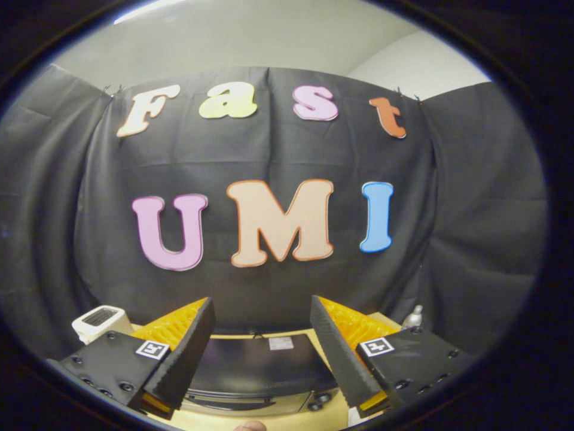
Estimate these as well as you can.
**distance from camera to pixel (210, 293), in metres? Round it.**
0.61m.

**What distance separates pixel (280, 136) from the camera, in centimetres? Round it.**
66cm.

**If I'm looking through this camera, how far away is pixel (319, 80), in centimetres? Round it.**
71cm.

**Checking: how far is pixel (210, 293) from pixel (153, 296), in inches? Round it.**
10in.

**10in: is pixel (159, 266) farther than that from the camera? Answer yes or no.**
Yes.

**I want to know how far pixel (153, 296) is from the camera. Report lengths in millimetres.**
575mm.

